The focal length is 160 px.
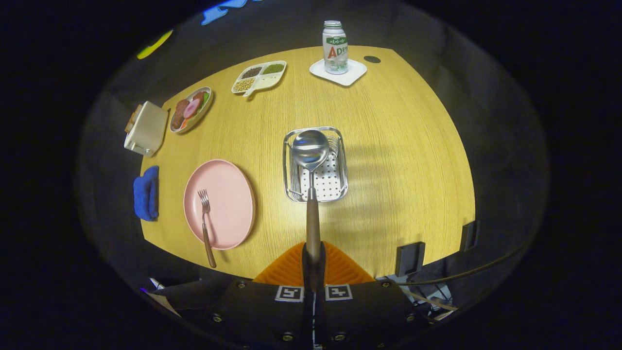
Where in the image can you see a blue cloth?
[146,192]

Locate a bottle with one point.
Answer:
[335,46]

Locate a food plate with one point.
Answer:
(191, 109)

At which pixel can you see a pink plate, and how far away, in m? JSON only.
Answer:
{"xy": [228, 194], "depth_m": 0.288}

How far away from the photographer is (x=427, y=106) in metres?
0.276

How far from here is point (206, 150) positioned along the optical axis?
1.064 ft

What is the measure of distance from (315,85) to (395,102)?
0.198 metres

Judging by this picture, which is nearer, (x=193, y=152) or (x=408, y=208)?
(x=408, y=208)

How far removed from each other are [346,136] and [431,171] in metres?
0.194

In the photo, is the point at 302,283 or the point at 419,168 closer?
the point at 302,283

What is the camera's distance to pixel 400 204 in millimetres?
249

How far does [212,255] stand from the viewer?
0.774 feet

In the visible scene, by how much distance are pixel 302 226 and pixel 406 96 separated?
41.9cm

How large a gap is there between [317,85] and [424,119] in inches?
10.88

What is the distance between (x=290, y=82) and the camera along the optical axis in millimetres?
335

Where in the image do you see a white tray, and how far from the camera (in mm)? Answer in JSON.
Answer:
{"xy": [352, 76], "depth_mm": 309}

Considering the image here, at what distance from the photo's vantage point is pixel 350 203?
0.858 ft

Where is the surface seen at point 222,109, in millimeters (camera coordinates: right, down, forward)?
(-263, -224, 346)

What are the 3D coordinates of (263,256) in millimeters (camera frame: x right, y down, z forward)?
(-103, 177, 259)

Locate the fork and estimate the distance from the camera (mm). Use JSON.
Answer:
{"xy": [208, 248], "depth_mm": 239}

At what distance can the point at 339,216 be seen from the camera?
0.259 m

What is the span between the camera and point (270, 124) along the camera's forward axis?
315 millimetres

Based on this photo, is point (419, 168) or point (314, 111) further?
point (314, 111)
